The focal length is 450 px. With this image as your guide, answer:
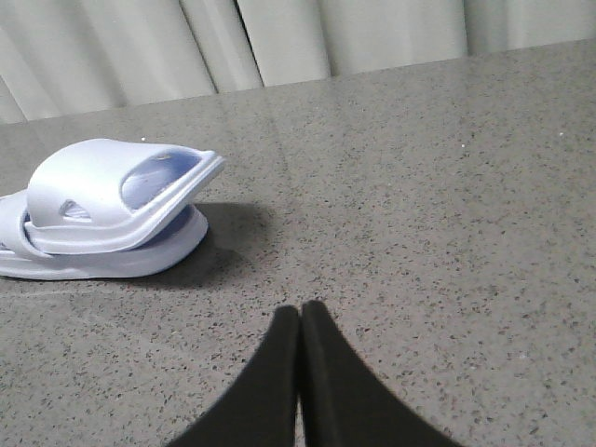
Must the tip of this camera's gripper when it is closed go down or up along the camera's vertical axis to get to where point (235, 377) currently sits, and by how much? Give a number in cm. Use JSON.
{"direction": "down", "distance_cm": 5.9}

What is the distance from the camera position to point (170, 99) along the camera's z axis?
2.271 ft

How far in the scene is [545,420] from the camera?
0.641ft

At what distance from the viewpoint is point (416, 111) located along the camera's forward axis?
457mm

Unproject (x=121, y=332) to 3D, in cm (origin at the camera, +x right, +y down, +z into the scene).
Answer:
(-12.0, 7.9, 30.6)

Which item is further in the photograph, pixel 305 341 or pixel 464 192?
pixel 464 192

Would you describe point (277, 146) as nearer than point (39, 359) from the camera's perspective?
No

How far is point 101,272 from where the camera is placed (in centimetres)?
34.4

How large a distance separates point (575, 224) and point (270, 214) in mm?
215

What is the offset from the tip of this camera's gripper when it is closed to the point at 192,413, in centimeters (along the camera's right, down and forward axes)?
(-5.8, 7.3, 12.4)

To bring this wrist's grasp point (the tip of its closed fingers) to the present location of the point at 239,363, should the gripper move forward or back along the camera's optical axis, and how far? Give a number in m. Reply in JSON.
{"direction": "forward", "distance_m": 0.143}

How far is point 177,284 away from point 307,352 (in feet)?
0.857

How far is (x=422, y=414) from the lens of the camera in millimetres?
211

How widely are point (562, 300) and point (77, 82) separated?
72.6 centimetres

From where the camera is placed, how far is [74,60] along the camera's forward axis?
0.695 m

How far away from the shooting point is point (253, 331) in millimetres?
277

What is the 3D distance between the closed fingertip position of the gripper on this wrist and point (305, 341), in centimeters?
2.6

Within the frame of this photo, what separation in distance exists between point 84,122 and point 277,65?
32.3 centimetres

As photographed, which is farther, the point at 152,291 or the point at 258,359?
the point at 152,291

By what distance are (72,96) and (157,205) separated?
0.573 m

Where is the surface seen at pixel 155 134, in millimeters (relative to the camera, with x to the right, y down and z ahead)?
(-189, -102, 590)

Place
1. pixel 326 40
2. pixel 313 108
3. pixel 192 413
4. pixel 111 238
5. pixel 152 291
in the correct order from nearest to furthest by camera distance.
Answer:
pixel 192 413, pixel 111 238, pixel 152 291, pixel 313 108, pixel 326 40

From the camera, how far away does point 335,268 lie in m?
0.303

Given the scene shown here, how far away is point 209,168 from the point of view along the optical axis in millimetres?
301

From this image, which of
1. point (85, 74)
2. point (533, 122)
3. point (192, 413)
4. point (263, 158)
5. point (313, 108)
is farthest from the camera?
point (85, 74)

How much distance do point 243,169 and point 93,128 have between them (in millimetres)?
340

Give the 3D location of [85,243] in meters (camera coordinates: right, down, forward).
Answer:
(-0.144, 0.020, 0.305)
